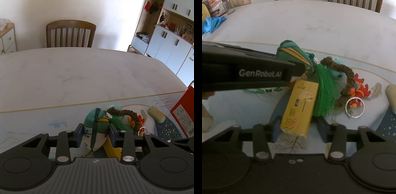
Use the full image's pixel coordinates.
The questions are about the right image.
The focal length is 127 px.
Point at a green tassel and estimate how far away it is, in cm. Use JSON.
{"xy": [323, 95], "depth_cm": 16.8}
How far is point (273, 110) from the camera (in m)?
0.191
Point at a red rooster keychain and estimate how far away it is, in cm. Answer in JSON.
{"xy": [359, 90], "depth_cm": 17.7}
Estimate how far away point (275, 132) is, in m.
0.097
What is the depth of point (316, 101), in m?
0.167
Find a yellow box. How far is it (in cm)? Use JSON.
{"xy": [299, 107], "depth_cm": 15.4}
